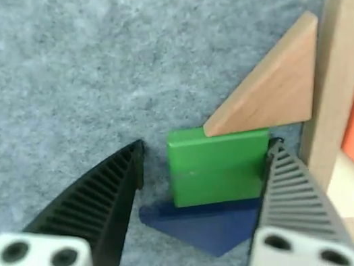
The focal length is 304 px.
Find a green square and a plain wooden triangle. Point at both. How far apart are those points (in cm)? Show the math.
Green square: pixel (217, 165), depth ≈ 10.6 cm
Plain wooden triangle: pixel (273, 94), depth ≈ 9.1 cm
Offset in the image plane ≈ 2.8 cm
Depth offset = 10.6 − 9.1 = 1.5 cm
Straight-line distance = √(offset in the image plane² + depth offset²) = √(2.8² + 1.5²) = 3.2 cm
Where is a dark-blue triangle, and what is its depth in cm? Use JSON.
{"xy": [216, 225], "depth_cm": 12.5}
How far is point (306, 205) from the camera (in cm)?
8.5
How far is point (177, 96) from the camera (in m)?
0.101
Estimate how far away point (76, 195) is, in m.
0.093
